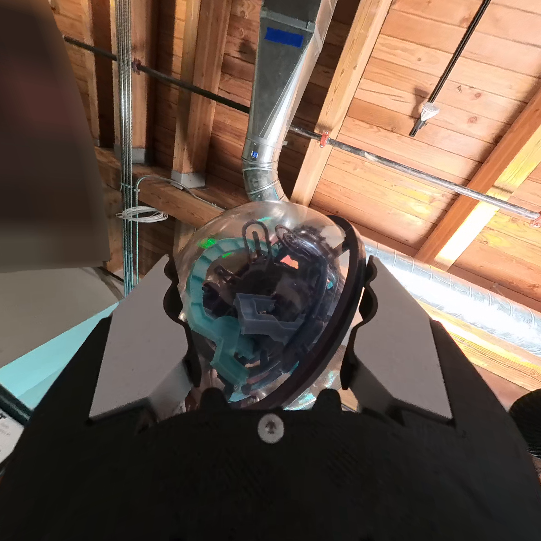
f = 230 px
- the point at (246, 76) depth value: 2.06 meters.
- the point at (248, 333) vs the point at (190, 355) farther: The point at (248, 333).
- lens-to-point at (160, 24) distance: 2.13 meters.
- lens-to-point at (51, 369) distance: 2.71 meters.
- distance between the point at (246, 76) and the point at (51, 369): 3.85 meters.
